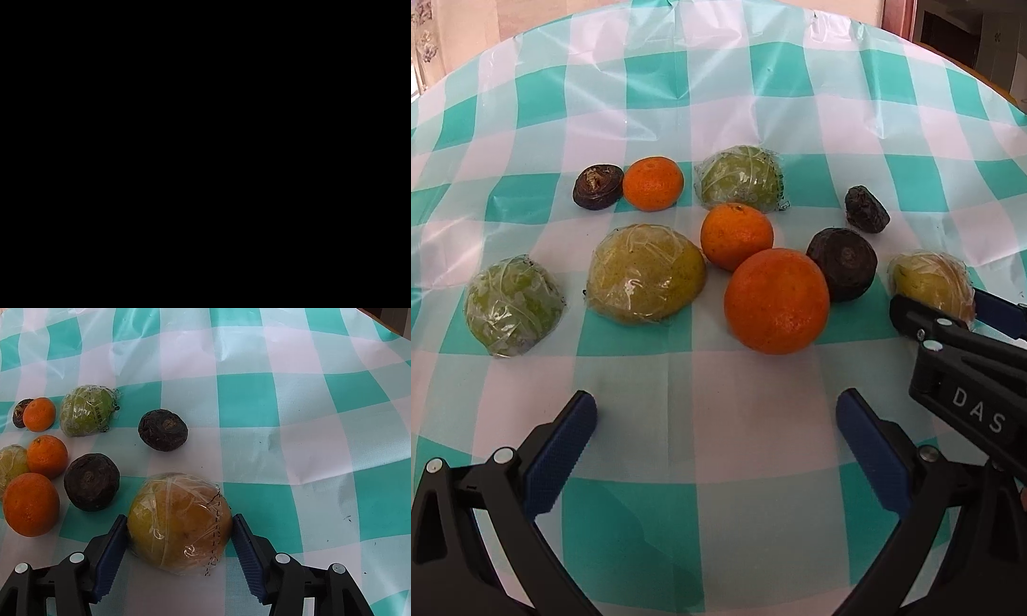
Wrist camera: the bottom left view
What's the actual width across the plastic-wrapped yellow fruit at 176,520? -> Roughly 2.2 in
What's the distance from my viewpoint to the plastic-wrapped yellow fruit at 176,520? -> Roughly 3.8 in
